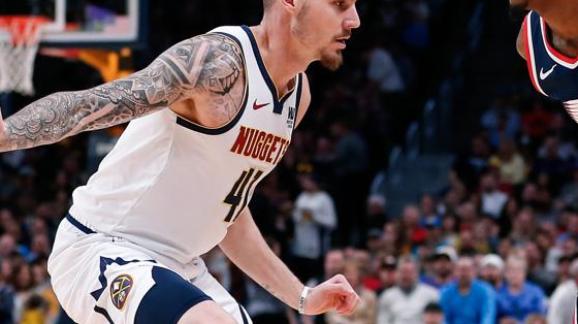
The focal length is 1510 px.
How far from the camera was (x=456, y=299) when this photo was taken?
46.5 feet

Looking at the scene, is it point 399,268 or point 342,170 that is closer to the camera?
point 399,268

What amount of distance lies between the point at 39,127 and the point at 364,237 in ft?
46.6

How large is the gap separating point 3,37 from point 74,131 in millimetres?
9477

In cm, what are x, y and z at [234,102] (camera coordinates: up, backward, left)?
(18, -454, 16)

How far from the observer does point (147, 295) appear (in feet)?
14.5

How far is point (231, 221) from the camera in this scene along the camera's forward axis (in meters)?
4.84

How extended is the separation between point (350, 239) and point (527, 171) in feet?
7.53

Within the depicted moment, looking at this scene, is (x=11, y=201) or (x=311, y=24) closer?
(x=311, y=24)

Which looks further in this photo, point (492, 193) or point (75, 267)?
point (492, 193)

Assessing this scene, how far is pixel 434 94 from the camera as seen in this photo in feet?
69.3

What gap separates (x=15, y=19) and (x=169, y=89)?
9.51m

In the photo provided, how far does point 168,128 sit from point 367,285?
1054 centimetres

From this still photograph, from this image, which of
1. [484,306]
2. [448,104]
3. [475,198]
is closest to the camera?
[484,306]

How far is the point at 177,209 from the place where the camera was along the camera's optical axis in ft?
15.4

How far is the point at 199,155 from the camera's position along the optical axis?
4.63 metres

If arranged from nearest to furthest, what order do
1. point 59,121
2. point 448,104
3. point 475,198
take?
point 59,121 < point 475,198 < point 448,104

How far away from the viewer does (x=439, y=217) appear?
1713 cm

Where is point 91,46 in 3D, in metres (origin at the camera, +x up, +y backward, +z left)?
(1.01, -13.61, 1.74)

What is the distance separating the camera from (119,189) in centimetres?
476

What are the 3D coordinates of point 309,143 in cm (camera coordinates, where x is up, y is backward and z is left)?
(23, -1945, -26)

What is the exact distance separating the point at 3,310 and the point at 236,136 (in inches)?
443

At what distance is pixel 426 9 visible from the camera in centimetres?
2141
